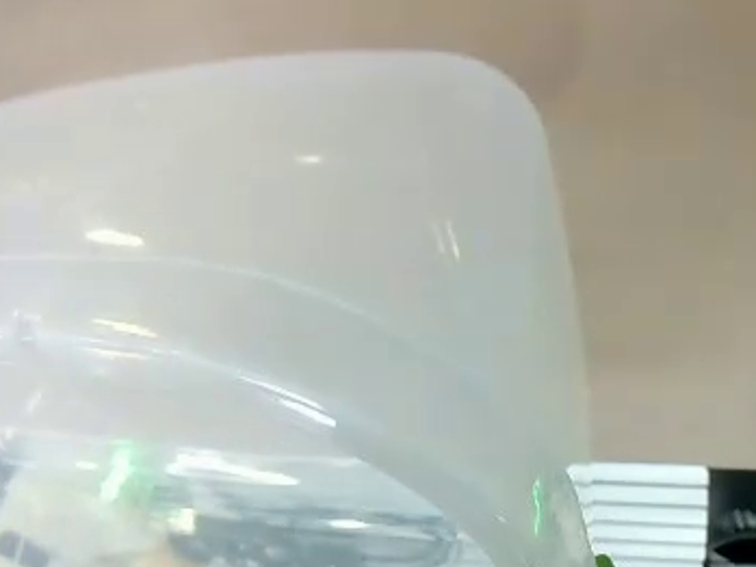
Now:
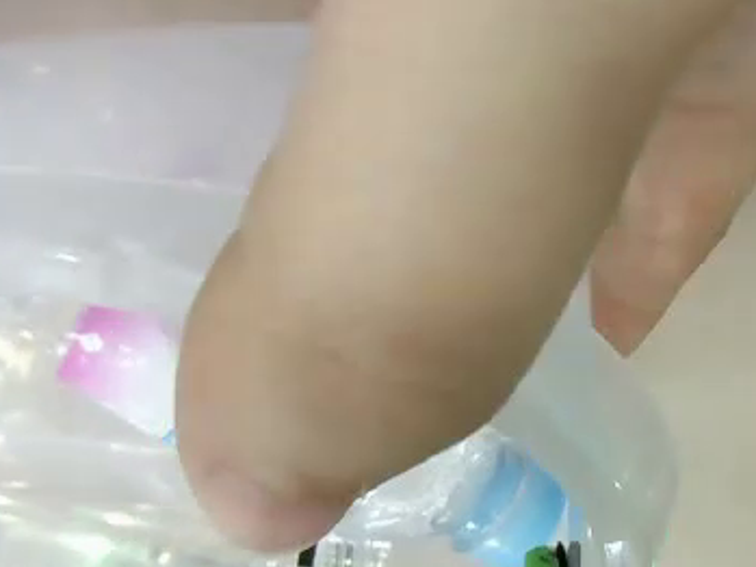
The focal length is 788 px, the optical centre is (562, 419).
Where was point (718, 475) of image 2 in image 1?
[754, 235]
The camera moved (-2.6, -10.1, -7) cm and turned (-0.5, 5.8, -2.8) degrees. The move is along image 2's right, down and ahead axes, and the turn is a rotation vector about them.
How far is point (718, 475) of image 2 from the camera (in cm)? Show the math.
Same point in image 1: (754, 235)
Lens distortion: too large to triangulate
Depth ≈ 38.1 cm
